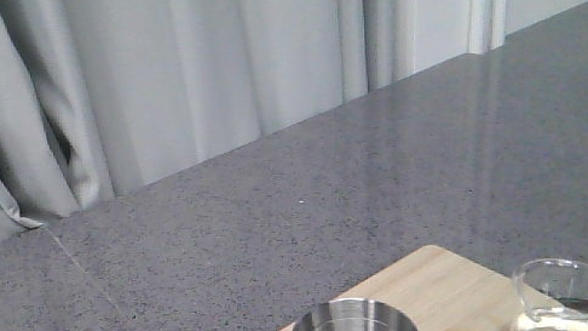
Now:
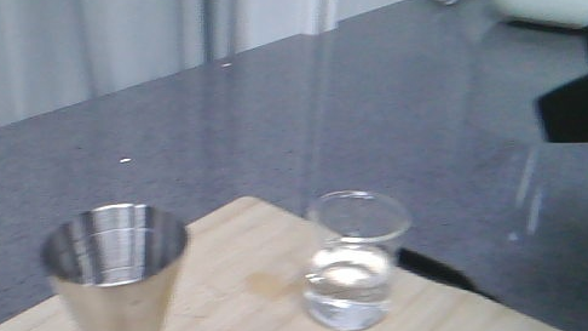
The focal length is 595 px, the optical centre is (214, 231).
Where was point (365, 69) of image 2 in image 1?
[543, 92]
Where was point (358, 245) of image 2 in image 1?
[567, 314]
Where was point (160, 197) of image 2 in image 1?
[340, 240]
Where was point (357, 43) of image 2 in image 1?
[530, 60]
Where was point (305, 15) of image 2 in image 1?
[470, 31]
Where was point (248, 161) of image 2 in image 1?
[425, 202]
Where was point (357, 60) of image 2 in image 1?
[532, 81]
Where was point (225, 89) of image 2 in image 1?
[392, 121]
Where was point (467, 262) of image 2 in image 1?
out of view
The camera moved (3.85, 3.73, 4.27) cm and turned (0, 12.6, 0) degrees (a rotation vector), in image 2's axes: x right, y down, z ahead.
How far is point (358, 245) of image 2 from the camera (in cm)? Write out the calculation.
Match in image 1: (567, 314)
Lens distortion: small
Without the rotation = (567, 314) rotated by (0, -12.6, 0) degrees = (408, 306)
Parallax in y = 306 - 245 = 61 px
Pixels from centre = 306 - 231 = 75 px
Depth = (focal length * move down - pixels from centre * move ahead) / parallax = (595 * 3.73 - 75 * 4.27) / 61 = (2219.35 - 320.25) / 61 = 1899.1 / 61 = 31.1 cm
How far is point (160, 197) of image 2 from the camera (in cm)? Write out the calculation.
Match in image 1: (340, 240)
Lens distortion: small
Without the rotation = (340, 240) rotated by (0, -12.6, 0) degrees = (207, 240)
Parallax in x = 207 - 160 = 47 px
Pixels from centre = 207 - 214 = -7 px
Depth = (focal length * move right - pixels from centre * move ahead) / parallax = (595 * 3.85 - (-7) * 4.27) / 47 = (2290.75 - (-29.89)) / 47 = 2320.64 / 47 = 49.4 cm
